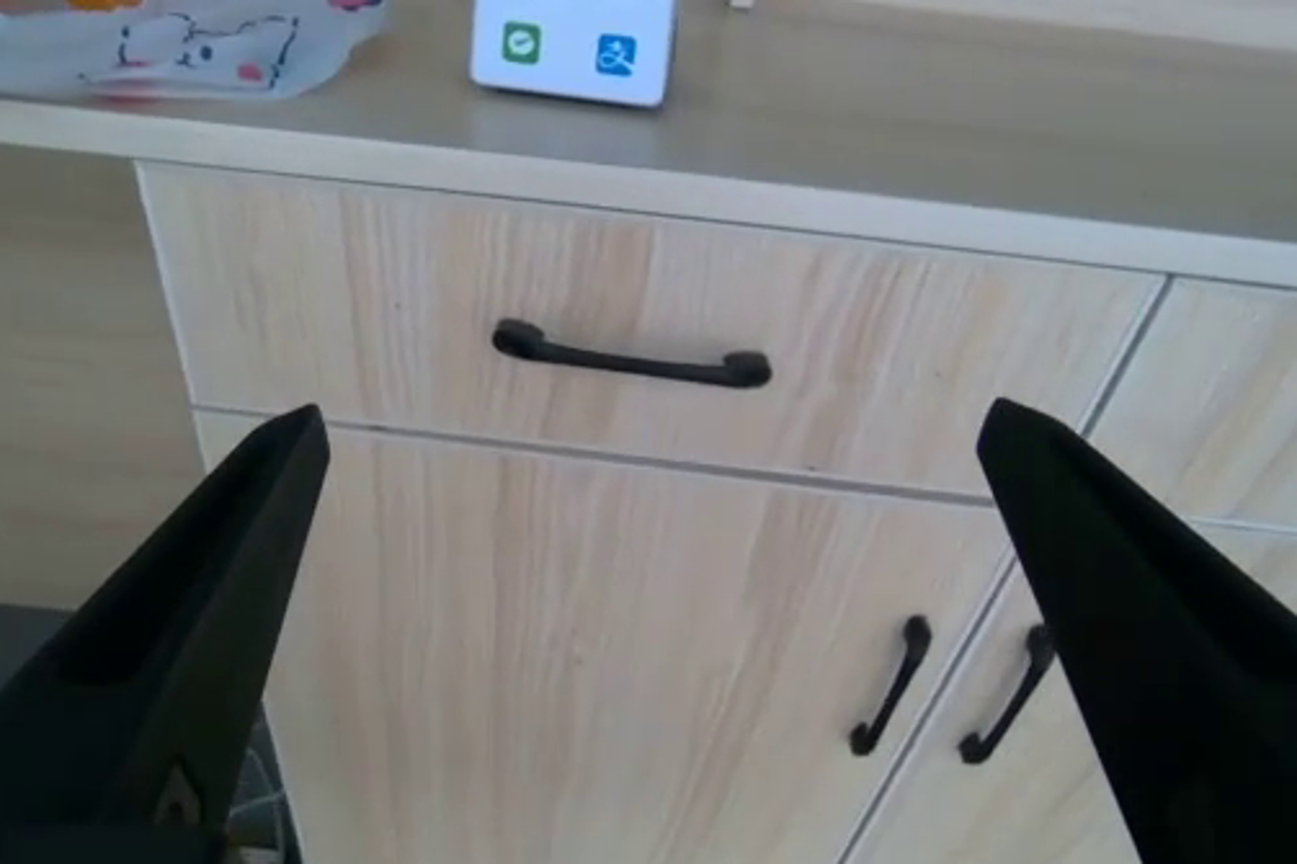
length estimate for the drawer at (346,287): 44.3 cm
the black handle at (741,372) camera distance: 39.3 cm
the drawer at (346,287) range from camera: 38.9 cm
